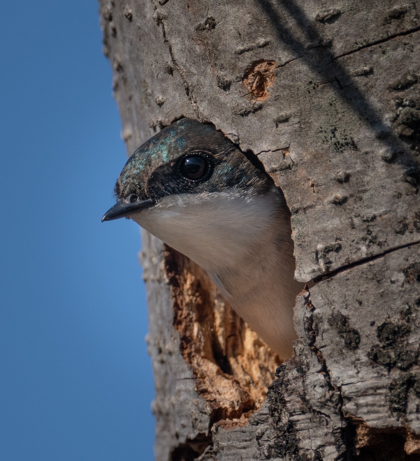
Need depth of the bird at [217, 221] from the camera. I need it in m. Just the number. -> 0.153
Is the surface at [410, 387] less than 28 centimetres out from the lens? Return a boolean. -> true
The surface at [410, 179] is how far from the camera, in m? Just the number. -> 0.124
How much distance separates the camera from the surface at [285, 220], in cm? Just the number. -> 15.5
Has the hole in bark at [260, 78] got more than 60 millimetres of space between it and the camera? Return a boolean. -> true
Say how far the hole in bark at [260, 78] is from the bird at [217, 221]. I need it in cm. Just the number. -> 3.0
